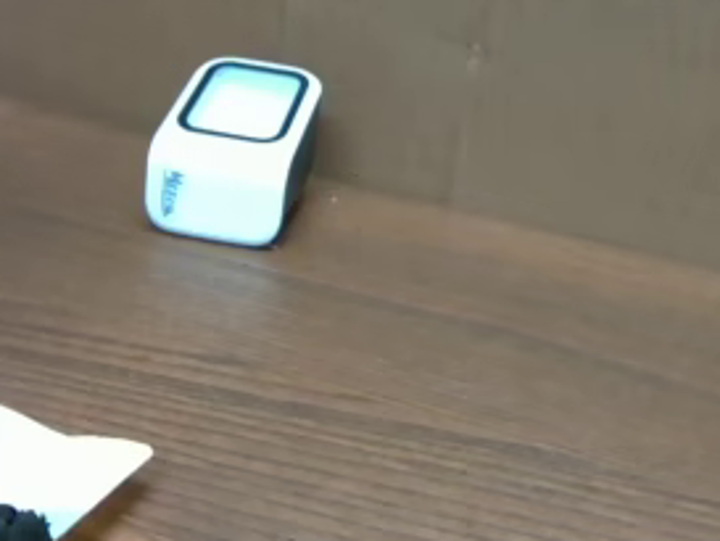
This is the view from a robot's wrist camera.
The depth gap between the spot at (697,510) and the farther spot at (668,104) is 18.7 cm.
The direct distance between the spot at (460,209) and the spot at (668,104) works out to 17.3 cm.
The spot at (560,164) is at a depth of 60.9 cm.
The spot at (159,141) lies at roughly 55.3 cm from the camera.
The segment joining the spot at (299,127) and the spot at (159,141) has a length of 8.7 cm.
